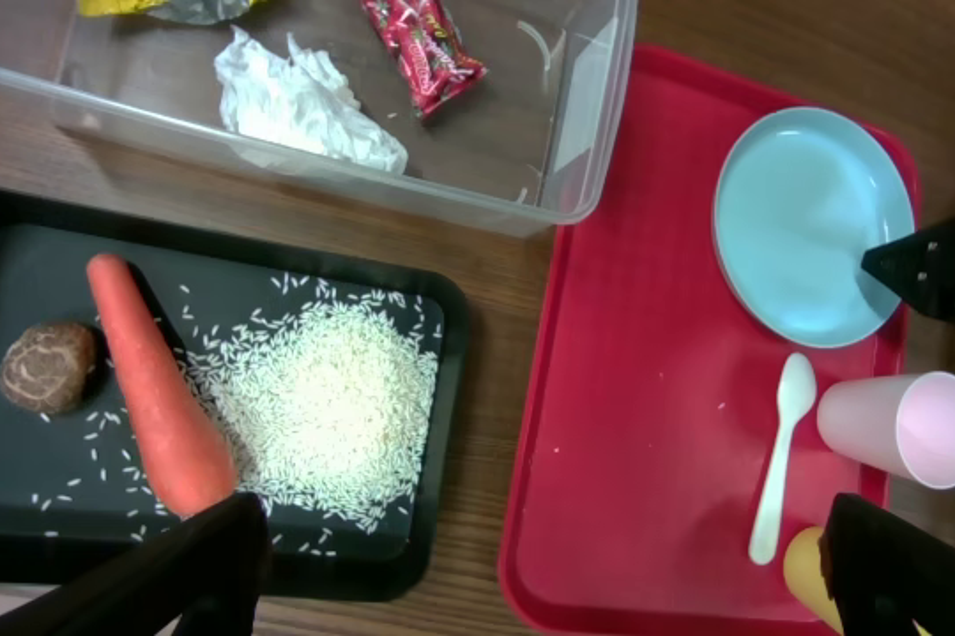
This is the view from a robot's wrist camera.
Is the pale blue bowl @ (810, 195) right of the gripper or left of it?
right
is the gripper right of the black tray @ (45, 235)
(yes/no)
Yes.
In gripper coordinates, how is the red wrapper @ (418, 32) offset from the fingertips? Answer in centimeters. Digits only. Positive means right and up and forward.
(-8.2, +7.7, +32.1)
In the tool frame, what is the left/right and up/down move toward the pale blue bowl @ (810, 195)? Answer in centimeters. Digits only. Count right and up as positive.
(+20.6, -3.9)
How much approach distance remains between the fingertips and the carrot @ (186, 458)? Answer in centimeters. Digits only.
16.0
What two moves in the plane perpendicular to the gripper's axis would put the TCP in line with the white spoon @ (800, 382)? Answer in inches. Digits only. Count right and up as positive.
(+7.5, -6.4)
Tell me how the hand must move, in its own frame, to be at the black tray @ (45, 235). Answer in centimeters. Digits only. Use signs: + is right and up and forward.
(-27.8, -2.3, +22.9)
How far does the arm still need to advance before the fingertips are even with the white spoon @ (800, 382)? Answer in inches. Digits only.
11.8
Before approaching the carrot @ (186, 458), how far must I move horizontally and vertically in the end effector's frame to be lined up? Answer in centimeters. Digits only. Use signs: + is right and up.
(-18.7, -12.0)
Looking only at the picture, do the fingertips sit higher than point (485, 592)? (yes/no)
Yes.
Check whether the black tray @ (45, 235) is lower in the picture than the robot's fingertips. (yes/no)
No.
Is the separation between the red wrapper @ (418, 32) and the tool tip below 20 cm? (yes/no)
No.
